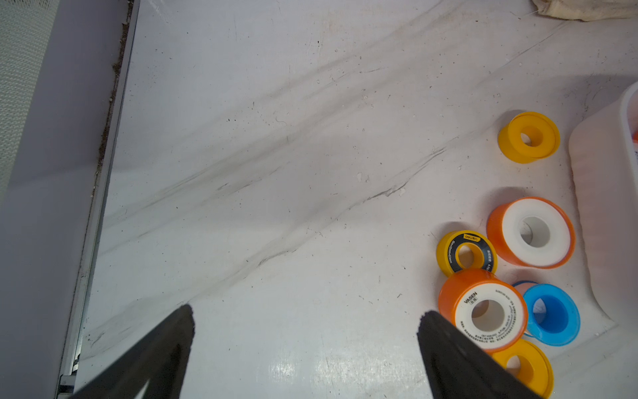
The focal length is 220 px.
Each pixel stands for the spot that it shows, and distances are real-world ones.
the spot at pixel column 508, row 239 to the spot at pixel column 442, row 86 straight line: 19.8 cm
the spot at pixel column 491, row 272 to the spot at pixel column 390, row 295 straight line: 10.9 cm
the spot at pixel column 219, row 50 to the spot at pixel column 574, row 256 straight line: 52.5 cm
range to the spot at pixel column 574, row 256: 25.3 cm
